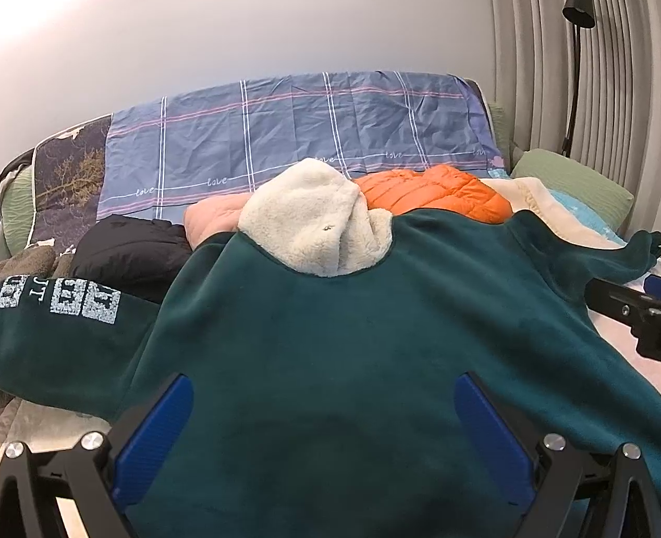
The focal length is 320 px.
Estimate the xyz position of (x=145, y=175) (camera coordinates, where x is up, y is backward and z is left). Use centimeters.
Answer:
(33.7, -95.6, 64.2)

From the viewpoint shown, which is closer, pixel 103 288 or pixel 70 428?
pixel 70 428

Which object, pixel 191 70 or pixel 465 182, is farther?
pixel 191 70

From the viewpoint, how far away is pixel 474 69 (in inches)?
52.05

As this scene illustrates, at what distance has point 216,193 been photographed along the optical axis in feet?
3.307

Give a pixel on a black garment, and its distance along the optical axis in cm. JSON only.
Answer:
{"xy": [129, 254], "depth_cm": 38.8}

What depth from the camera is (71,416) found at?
25.1cm

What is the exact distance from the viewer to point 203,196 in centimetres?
99.4

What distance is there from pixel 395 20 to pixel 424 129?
60.5 cm

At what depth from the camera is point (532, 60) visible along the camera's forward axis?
1.084 m

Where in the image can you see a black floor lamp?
(575,56)

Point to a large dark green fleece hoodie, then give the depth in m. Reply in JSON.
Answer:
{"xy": [322, 359], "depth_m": 0.307}

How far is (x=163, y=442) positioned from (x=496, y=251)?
436mm

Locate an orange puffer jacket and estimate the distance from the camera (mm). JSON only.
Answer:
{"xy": [437, 192], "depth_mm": 526}

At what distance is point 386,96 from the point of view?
1.128 meters

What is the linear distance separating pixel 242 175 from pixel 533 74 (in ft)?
4.716

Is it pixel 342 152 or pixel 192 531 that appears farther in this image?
pixel 342 152

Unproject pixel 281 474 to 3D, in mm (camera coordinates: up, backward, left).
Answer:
(-161, -213, 38)

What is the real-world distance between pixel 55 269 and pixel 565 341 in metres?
0.789

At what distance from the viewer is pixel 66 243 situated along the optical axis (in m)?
0.893

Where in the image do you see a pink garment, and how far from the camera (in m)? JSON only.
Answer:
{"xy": [212, 218], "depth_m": 0.455}

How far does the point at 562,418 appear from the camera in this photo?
214 mm

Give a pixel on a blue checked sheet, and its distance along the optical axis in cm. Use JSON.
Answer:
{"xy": [301, 134], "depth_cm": 107.2}
